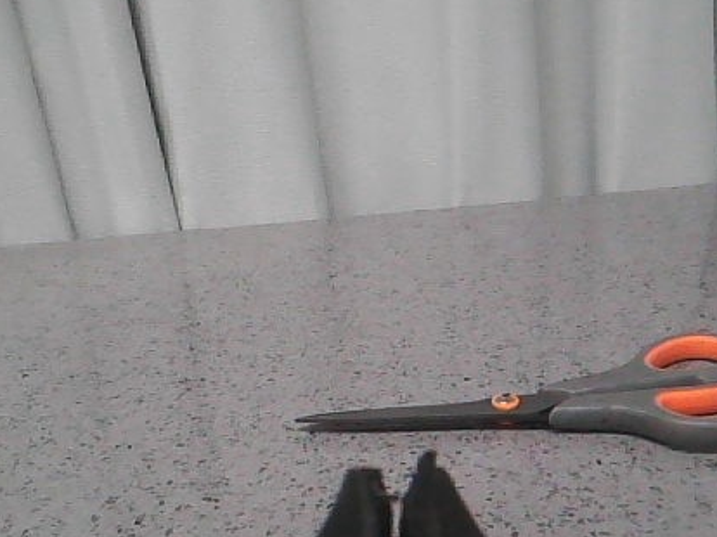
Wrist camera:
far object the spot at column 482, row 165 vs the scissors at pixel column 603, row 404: the spot at column 482, row 165
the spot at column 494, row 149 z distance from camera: 60.1 centimeters
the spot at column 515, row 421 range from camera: 32.0 centimeters
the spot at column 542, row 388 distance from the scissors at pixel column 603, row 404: 2.7 centimeters
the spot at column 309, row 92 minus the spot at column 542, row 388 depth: 26.4 centimeters
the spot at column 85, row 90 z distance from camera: 57.8 centimeters
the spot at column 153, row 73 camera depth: 58.0 centimeters
